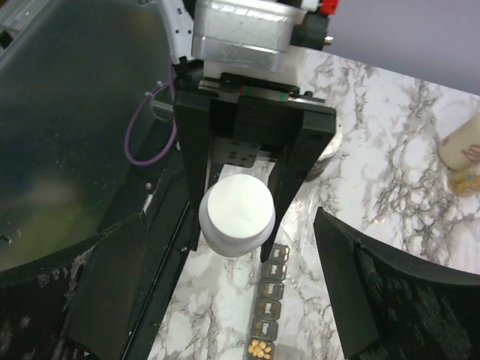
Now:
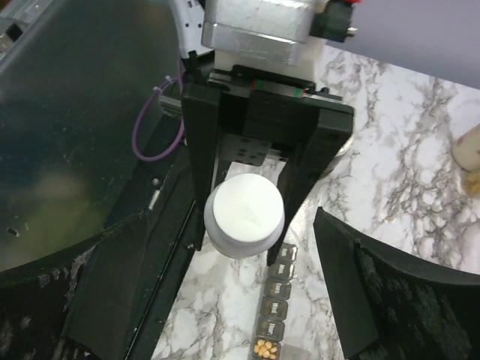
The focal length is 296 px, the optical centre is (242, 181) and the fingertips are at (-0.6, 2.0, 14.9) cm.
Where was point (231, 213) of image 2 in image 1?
[224, 212]
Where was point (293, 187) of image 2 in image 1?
[282, 186]
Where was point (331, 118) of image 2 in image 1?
[314, 120]
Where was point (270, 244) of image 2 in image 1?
[262, 240]
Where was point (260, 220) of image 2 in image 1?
[252, 217]
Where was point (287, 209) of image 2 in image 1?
[277, 207]
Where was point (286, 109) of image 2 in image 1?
[272, 112]
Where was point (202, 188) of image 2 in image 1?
[196, 190]
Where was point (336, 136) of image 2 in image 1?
[320, 137]
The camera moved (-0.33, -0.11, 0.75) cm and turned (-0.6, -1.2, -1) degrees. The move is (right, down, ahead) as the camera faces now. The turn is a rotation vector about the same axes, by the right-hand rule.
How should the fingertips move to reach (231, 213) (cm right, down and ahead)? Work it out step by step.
In image 1: (224, 212)
Lens distortion: small
Corrected for the turn = (224, 212) rotated by (0.6, 1.2, 1) degrees = (230, 209)
Shift in y = 209 - 213 = -4 px, too small to triangulate
Depth by eye ≈ 15.8 cm
Right of the camera = (x - centre x) * depth / focal length = (231 - 242) * 15.8 / 296 = -0.6 cm
Down from the camera = (y - centre y) * depth / focal length = (213 - 181) * 15.8 / 296 = 1.7 cm
From the fingertips = (right, down, depth) - fingertips = (-0.6, 1.7, 15.8) - (-0.6, 2.0, 14.9) = (0.0, -0.3, 0.9) cm
Would closing now pinch that exact spot? maybe
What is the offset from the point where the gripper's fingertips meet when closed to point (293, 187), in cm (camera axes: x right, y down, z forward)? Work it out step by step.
In image 1: (282, 186)
Lens distortion: small
Corrected for the turn = (282, 186) rotated by (0.6, 1.2, 1) degrees = (288, 184)
Shift in x = 288 - 293 = -5 px, too small to triangulate
Depth by eye ≈ 19.6 cm
Right of the camera = (x - centre x) * depth / focal length = (293 - 242) * 19.6 / 296 = 3.4 cm
Down from the camera = (y - centre y) * depth / focal length = (187 - 181) * 19.6 / 296 = 0.4 cm
From the fingertips = (right, down, depth) - fingertips = (3.4, 0.4, 19.6) - (-0.6, 2.0, 14.9) = (4.0, -1.6, 4.7) cm
Would closing now pinch that exact spot? no
